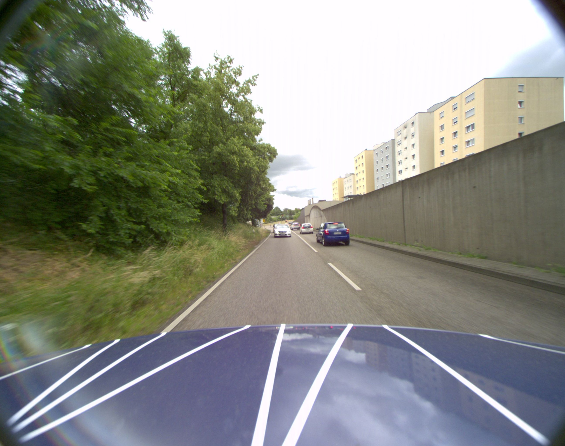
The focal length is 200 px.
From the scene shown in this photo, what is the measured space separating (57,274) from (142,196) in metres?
3.69

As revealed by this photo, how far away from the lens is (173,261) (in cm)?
568

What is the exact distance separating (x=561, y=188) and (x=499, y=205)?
1.28m

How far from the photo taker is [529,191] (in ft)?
16.0

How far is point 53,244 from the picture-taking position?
5033 millimetres

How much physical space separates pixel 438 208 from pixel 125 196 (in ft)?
36.8

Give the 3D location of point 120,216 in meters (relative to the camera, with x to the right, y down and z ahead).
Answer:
(-4.64, -0.25, 5.65)

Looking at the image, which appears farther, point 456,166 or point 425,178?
point 425,178

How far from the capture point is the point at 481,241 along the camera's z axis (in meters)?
6.12

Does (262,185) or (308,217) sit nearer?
(262,185)

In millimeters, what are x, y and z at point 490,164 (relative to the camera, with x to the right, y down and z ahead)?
(5972, -1763, 5715)

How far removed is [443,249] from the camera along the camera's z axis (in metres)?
7.66

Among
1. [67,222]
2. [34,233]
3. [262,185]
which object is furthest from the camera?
[262,185]

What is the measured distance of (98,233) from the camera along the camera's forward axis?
4951 millimetres

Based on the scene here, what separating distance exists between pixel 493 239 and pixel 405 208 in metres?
4.35

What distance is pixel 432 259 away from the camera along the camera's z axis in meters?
7.10

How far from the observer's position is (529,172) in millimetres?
4860

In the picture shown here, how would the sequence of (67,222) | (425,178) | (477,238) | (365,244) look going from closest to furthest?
(67,222)
(477,238)
(425,178)
(365,244)

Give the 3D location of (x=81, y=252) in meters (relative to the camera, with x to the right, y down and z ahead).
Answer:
(-5.34, 0.71, 5.25)

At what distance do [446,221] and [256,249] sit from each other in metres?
9.68

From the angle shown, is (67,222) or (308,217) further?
(308,217)

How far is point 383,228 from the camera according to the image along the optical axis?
12.3m

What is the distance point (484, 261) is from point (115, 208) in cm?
1147
